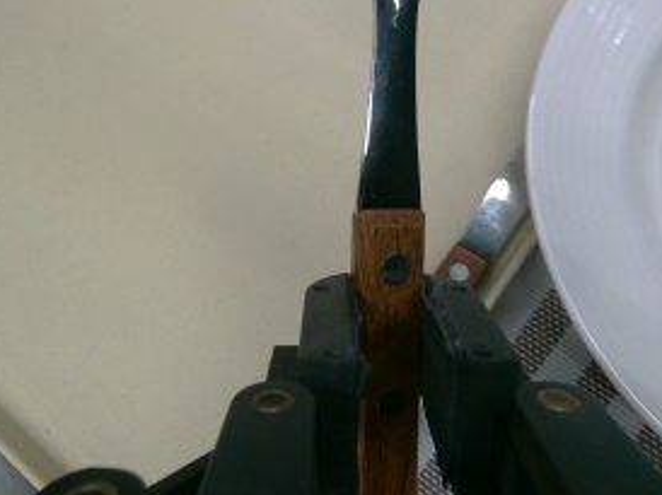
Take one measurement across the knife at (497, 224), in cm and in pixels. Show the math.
Real size ~ 1.4 cm
Opposite edges: (476, 211), (513, 234)
Size in the image = sqrt((513 - 476)**2 + (234 - 211)**2) = 44 px
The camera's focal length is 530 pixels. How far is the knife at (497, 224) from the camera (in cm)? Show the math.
Depth = focal length * real size / size in the image = 530 * 1.4 / 44 = 16.9 cm
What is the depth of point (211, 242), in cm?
19.2
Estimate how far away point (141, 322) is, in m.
0.19
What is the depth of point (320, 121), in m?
0.20
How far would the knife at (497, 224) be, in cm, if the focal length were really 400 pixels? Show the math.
Depth = focal length * real size / size in the image = 400 * 1.4 / 44 = 12.7 cm
